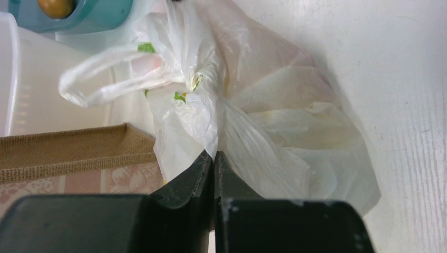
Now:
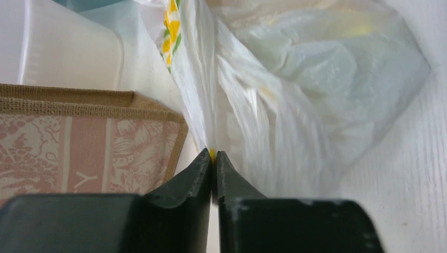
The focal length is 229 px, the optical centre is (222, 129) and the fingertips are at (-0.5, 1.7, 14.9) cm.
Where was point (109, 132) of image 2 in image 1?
[103, 182]
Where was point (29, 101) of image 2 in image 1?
[21, 169]
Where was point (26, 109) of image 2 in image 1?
[18, 177]
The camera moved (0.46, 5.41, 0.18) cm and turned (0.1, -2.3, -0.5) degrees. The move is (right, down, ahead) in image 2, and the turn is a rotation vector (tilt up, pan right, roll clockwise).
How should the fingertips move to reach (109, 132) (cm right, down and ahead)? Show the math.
Same point in image 1: (103, 182)
Lens distortion: small
Corrected for the turn = (103, 182) rotated by (-0.1, 2.3, 0.5) degrees = (114, 180)
Parallax in y = 180 - 132 = 48 px
Pixels from centre = 180 - 129 = 51 px
Depth = (focal length * move down - pixels from centre * move ahead) / parallax = (229 * 5.41 - 51 * 0.18) / 48 = (1238.89 - 9.18) / 48 = 1229.71 / 48 = 25.6 cm
Right of the camera = (x - centre x) * depth / focal length = (109 - 222) * 25.6 / 229 = -12.6 cm
Down from the camera = (y - centre y) * depth / focal length = (132 - 129) * 25.6 / 229 = 0.3 cm
Offset = (right, down, depth) - fingertips = (-12.6, 0.3, 25.6) - (-0.5, 1.7, 14.9) = (-12.1, -1.4, 10.7) cm
Would closing now pinch that exact spot? no
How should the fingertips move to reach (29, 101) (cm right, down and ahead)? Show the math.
Same point in image 1: (21, 169)
Lens distortion: small
Corrected for the turn = (21, 169) rotated by (-0.1, 2.3, 0.5) degrees = (36, 166)
Parallax in y = 166 - 101 = 65 px
Pixels from centre = 166 - 129 = 37 px
Depth = (focal length * move down - pixels from centre * move ahead) / parallax = (229 * 5.41 - 37 * 0.18) / 65 = (1238.89 - 6.66) / 65 = 1232.23 / 65 = 19.0 cm
Right of the camera ≈ -16.3 cm
Down from the camera ≈ -2.3 cm
Offset = (right, down, depth) - fingertips = (-16.3, -2.3, 19.0) - (-0.5, 1.7, 14.9) = (-15.8, -4.0, 4.1) cm
Would closing now pinch that exact spot? no
